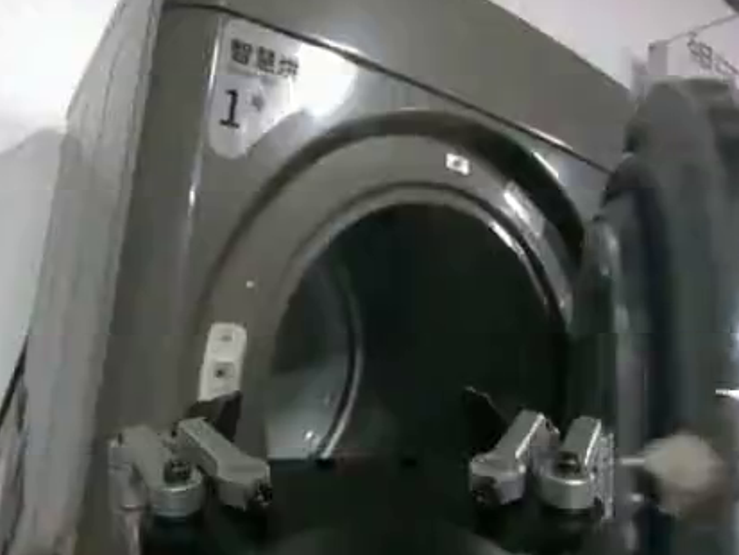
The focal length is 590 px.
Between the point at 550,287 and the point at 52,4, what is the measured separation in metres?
1.093

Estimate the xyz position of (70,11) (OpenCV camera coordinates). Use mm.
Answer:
(-608, -541, 1139)

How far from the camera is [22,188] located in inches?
42.35

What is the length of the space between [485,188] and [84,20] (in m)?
0.962

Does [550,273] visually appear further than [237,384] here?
Yes

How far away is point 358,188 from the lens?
1.855 feet

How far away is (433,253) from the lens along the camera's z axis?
2.236 feet

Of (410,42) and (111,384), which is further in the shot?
(410,42)

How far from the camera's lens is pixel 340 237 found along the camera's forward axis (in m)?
0.570

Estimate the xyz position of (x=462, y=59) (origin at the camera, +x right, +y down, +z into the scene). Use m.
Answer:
(0.100, -0.237, 0.645)

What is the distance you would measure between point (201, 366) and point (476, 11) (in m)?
0.489

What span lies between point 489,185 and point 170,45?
14.66 inches

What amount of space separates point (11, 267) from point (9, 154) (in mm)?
215

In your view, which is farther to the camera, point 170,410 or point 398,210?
point 398,210

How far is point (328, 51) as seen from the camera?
1.774 ft

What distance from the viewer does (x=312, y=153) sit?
0.526 meters

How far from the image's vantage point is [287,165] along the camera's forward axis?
511 mm

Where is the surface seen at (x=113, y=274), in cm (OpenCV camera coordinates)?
(-20.5, -0.2, 45.8)

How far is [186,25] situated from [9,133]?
792 millimetres

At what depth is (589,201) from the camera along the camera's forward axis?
0.773 m

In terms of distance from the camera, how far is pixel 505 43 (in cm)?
69.1
